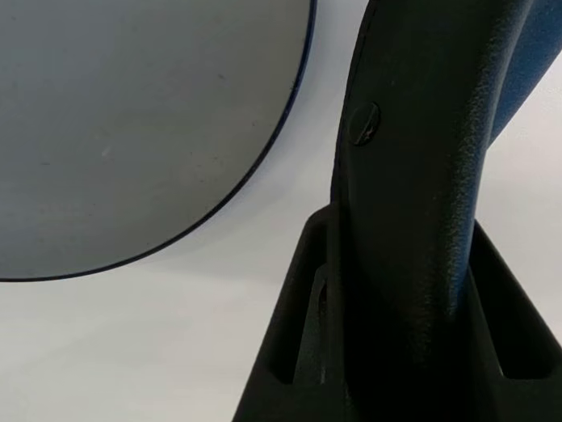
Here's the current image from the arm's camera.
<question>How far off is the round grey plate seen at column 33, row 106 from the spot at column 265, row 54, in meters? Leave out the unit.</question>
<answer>0.087</answer>
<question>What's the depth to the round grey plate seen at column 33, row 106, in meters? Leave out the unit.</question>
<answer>0.205</answer>
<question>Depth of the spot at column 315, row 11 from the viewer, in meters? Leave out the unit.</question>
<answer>0.186</answer>
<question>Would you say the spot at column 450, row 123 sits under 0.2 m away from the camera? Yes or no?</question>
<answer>yes</answer>
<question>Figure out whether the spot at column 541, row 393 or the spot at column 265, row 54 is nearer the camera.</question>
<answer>spot at column 541, row 393</answer>
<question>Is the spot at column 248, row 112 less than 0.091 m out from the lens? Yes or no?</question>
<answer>no</answer>
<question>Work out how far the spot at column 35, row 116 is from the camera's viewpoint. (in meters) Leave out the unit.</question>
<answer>0.207</answer>
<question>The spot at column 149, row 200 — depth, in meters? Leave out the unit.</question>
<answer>0.214</answer>
